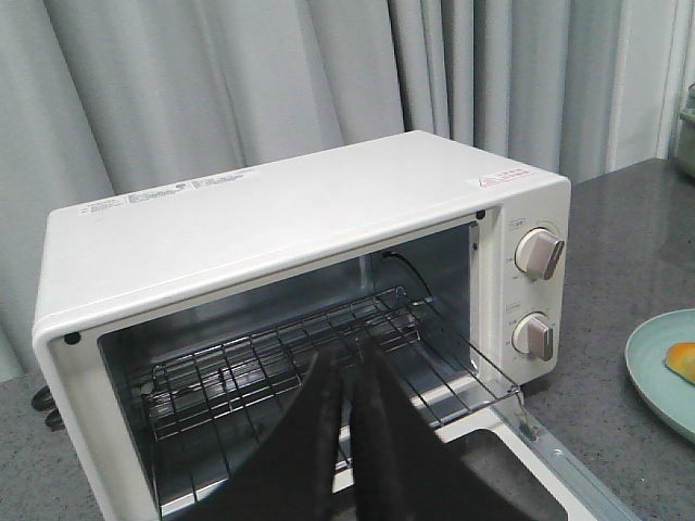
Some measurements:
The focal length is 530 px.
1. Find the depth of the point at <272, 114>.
Approx. 0.620 meters.
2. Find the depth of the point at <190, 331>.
Approx. 0.511 meters.
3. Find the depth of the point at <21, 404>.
Approx. 0.533 meters.
